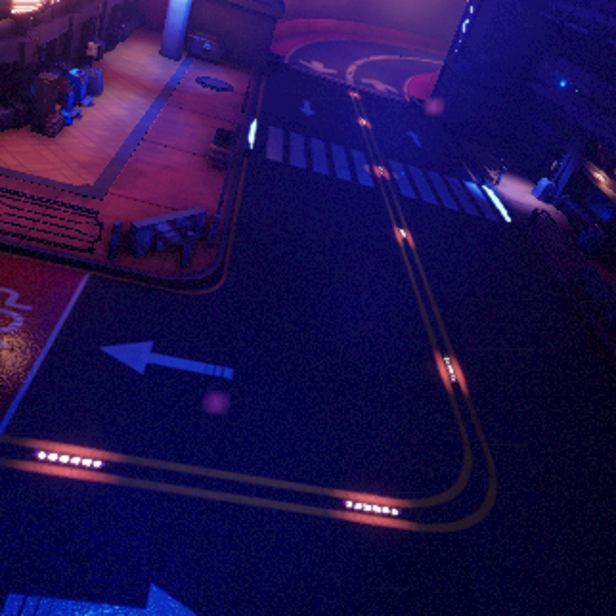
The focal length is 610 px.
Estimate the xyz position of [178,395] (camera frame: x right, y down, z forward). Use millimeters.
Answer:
(-2660, 1721, 13331)

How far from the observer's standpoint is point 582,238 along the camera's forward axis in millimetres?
27280

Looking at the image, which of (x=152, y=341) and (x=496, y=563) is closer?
(x=496, y=563)

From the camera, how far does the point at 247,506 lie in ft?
38.2

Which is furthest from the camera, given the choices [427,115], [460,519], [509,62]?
[427,115]

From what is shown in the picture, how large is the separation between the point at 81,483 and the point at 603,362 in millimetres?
16058

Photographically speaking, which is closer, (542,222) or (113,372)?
(113,372)

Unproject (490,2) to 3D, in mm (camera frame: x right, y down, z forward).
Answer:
(11731, -19592, 36432)

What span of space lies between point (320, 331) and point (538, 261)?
42.8ft

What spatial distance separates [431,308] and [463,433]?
5330mm

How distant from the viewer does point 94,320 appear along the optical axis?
14.5 metres

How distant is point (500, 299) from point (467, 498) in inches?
383

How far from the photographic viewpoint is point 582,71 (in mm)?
31582

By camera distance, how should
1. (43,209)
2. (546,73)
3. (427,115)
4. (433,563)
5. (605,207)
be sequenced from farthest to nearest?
(427,115) > (546,73) > (605,207) > (43,209) > (433,563)

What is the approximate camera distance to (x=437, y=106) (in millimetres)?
41314

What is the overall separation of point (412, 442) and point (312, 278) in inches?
255

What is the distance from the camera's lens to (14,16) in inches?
722

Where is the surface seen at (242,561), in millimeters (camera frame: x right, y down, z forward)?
(-1040, 4070, 10748)

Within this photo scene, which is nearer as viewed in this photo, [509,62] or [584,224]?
[584,224]

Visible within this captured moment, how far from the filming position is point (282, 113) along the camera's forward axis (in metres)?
31.9

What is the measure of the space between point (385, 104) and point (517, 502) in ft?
108

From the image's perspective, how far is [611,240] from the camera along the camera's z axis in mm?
27218

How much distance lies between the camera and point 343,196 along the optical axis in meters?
24.9
